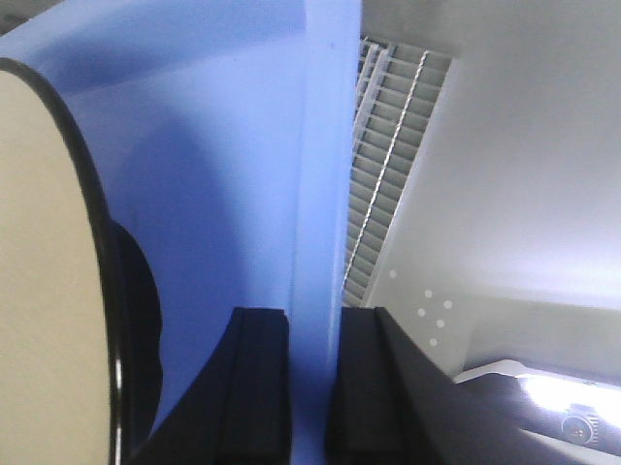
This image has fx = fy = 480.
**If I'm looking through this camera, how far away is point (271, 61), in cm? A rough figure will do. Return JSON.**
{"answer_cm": 18}

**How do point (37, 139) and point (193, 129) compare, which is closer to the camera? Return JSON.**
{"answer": "point (37, 139)"}

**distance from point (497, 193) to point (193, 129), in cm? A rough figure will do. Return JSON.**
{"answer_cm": 99}

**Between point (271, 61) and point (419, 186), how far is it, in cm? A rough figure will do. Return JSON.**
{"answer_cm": 105}

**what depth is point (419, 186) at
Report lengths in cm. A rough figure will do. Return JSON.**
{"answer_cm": 119}

